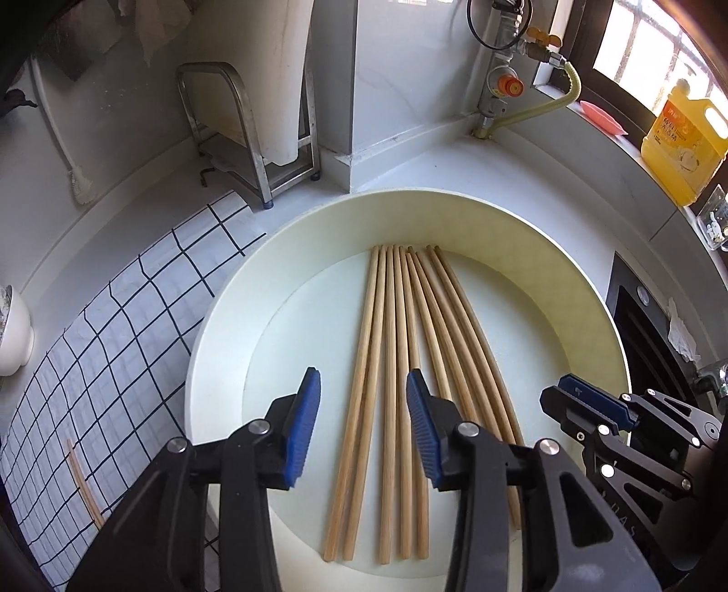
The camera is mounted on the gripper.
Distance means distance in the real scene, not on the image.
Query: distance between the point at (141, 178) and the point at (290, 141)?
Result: approx. 29.5cm
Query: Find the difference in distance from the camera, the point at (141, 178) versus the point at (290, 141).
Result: approx. 9.1cm
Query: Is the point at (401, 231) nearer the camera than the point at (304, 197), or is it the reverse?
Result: the point at (401, 231)
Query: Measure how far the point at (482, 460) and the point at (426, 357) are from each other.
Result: approx. 13.0cm
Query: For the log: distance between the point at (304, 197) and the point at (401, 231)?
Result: approx. 13.8cm
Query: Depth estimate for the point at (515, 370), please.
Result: approx. 19.0cm
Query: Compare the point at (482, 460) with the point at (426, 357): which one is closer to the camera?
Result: the point at (482, 460)
